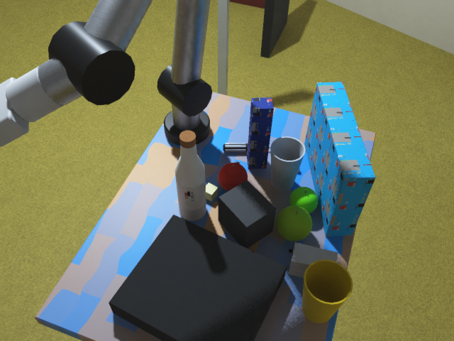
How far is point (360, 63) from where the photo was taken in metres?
2.880

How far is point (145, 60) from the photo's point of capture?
9.396 ft

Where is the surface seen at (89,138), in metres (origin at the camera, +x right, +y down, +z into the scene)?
(-0.732, -0.167, 2.414)

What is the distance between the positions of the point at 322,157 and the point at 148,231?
0.404 m

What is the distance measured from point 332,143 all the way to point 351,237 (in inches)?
8.54

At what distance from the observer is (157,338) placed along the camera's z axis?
2.705 feet

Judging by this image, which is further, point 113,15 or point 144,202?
point 144,202

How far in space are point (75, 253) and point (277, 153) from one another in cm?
127.8

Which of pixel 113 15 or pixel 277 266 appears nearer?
pixel 113 15

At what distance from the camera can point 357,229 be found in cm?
206.9

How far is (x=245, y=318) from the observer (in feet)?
2.632

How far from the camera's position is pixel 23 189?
2.189 metres

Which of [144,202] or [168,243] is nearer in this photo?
[168,243]

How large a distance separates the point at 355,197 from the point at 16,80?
0.620 meters

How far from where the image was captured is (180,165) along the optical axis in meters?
0.878

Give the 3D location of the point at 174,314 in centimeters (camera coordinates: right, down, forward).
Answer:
(-9.3, 25.4, 80.5)

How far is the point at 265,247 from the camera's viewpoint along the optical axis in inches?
37.43
